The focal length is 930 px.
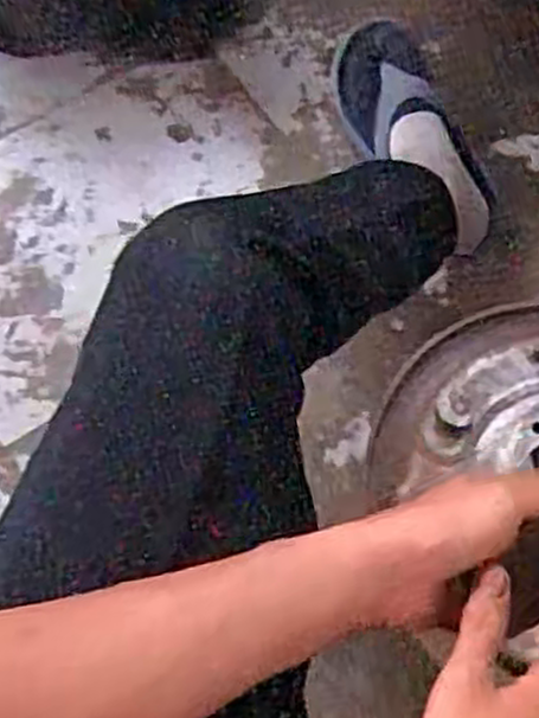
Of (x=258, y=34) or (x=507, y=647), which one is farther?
(x=258, y=34)

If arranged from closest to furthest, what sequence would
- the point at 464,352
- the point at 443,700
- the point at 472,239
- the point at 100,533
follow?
the point at 443,700, the point at 100,533, the point at 464,352, the point at 472,239

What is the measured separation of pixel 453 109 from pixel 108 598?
78.6cm

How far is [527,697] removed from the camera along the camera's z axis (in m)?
0.428

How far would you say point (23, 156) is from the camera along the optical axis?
0.960m

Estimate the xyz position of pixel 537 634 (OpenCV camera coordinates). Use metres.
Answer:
(0.128, 0.131, 0.444)

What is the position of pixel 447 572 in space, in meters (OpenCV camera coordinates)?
(0.085, 0.101, 0.443)

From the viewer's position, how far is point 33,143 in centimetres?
96.6

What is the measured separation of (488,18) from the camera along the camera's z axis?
988 mm

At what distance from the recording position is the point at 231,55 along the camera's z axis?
3.263 ft

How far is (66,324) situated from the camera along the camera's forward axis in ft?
2.971

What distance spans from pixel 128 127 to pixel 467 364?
472 millimetres

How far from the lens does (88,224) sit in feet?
3.108

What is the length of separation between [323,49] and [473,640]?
773 mm

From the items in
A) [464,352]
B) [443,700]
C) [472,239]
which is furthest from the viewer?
[472,239]

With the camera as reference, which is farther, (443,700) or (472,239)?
(472,239)

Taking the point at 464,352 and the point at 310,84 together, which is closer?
the point at 464,352

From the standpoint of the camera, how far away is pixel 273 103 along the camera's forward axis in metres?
0.990

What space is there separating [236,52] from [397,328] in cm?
35.2

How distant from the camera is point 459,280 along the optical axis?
3.117 ft

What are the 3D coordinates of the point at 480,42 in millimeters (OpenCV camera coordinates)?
(236, -355, 1007)

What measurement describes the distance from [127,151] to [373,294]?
0.423m

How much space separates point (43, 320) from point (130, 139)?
0.716 feet
